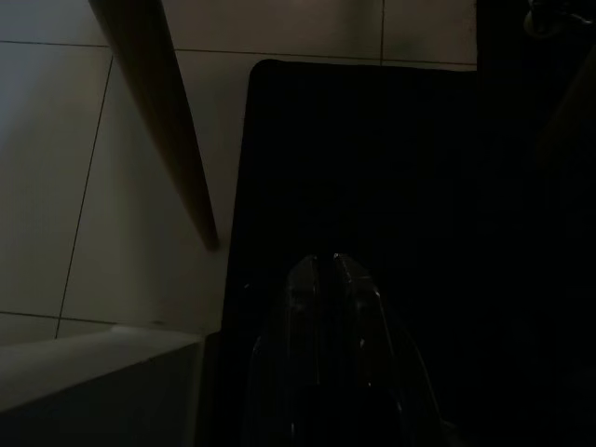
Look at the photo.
Kindly provide the distance between the table leg at pixel (167, 140) and point (194, 49). Round it. -> Roughly 57 cm
I'm trying to tell which is farther from the camera, the table leg at pixel (167, 140) or point (186, 346). -> Point (186, 346)
farther from camera: point (201, 293) or point (194, 49)? -> Point (194, 49)
Could you check which is nearer to the camera, point (373, 22) or point (549, 130)? -> Point (549, 130)
Tell me how far into the scene point (277, 42) sits, measured from the camera. Round it. -> Roughly 85 cm
I'd like the distance from the camera to point (84, 304). Round it. -> Roughly 73 cm
